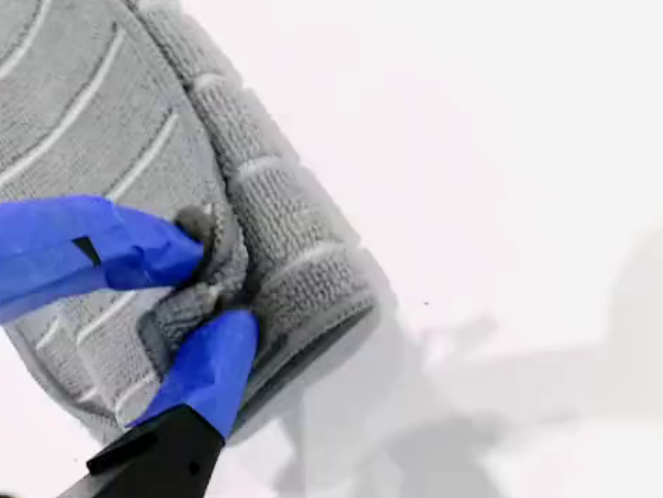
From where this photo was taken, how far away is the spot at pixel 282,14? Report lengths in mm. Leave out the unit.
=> 162
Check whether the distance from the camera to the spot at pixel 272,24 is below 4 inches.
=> no
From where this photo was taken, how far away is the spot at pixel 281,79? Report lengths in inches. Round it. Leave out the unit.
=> 6
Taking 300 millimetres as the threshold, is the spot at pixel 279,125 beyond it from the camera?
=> no
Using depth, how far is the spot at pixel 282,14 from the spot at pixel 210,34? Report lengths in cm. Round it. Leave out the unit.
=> 2
